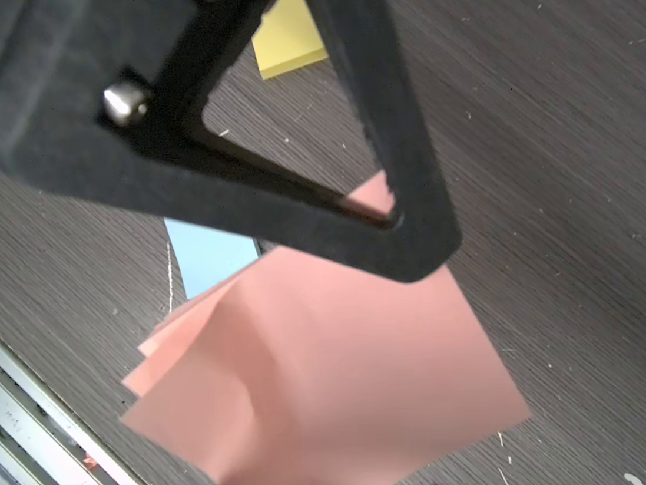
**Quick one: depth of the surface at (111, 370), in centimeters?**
Roughly 26.4cm

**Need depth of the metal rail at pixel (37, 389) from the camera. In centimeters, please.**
Roughly 27.0cm

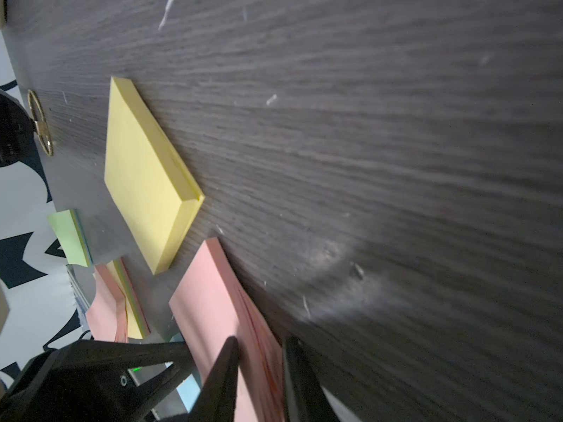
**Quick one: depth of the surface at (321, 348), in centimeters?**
Roughly 8.5cm

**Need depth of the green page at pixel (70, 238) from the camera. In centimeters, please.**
Roughly 31.1cm

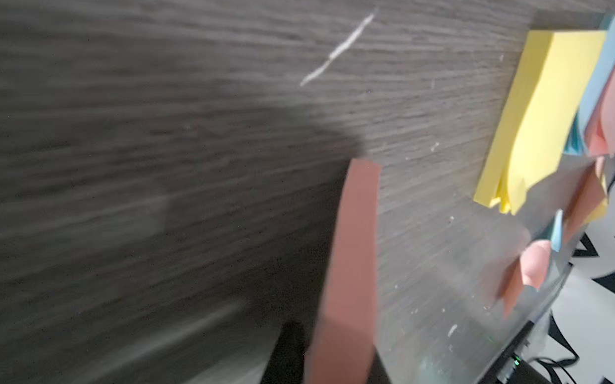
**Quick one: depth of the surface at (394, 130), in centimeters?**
Roughly 9.2cm

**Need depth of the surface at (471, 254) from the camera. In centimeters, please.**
Roughly 19.6cm

